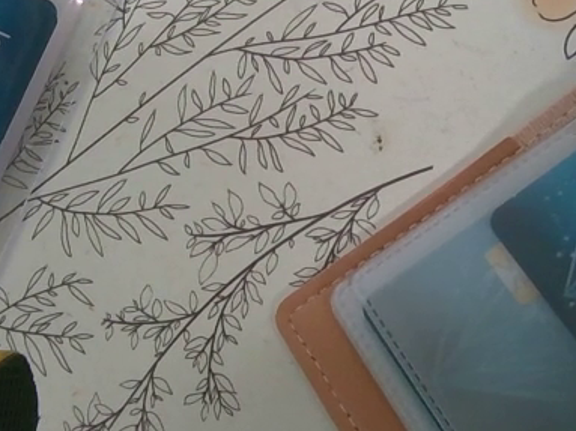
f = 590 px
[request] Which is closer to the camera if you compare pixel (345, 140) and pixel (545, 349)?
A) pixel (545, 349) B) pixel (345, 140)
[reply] A
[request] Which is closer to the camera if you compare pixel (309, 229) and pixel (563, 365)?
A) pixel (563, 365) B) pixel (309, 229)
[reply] A
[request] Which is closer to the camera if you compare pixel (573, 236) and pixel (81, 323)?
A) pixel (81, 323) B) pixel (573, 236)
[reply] B
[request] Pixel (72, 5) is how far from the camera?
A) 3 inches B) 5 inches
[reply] B
